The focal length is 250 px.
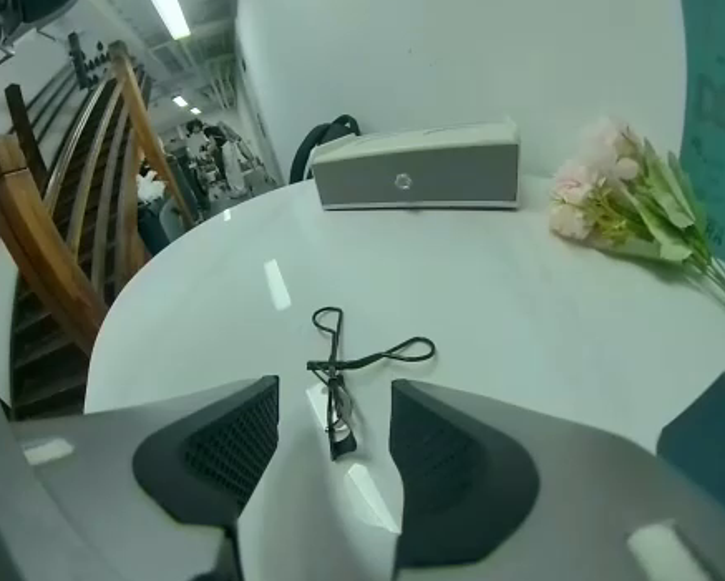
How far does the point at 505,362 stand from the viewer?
12.3cm

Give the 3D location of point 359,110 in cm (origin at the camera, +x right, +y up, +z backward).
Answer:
(-0.1, 53.0, -63.0)

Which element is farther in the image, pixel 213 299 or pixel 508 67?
pixel 508 67

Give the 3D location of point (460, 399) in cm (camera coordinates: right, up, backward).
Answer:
(3.7, -4.1, -9.0)

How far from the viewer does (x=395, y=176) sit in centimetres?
25.8

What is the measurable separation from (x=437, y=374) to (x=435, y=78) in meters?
0.489

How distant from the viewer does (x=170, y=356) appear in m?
0.168

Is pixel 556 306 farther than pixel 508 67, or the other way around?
pixel 508 67

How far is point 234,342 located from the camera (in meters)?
0.171

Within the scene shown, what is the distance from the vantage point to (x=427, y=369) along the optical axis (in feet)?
0.431

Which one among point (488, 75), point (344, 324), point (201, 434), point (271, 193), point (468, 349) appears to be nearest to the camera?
point (201, 434)

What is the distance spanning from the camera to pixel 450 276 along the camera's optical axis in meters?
0.181

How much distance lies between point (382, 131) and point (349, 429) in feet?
2.240

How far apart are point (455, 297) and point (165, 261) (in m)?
0.403

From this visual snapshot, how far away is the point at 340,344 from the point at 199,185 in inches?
164.64

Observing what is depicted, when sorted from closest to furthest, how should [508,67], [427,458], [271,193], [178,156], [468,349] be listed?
1. [427,458]
2. [468,349]
3. [508,67]
4. [271,193]
5. [178,156]

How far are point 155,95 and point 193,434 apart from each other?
4.991 m

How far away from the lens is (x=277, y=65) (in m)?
1.075

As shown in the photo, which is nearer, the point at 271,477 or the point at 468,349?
the point at 271,477

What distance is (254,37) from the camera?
1.206 meters

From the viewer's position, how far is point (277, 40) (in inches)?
34.72

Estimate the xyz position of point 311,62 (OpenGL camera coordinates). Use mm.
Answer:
(-183, 872, -719)

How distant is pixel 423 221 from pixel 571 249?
13.7 cm
